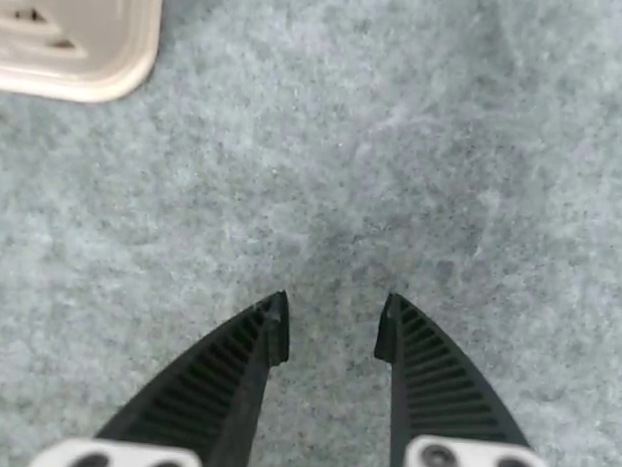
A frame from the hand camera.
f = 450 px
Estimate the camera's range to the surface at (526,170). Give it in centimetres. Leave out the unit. 14.4
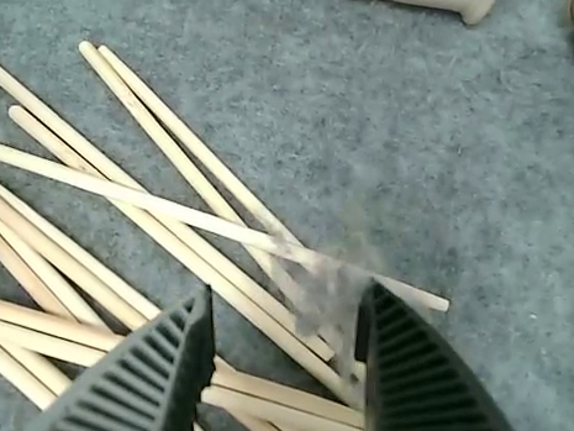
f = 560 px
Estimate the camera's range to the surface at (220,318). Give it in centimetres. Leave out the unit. 19.0
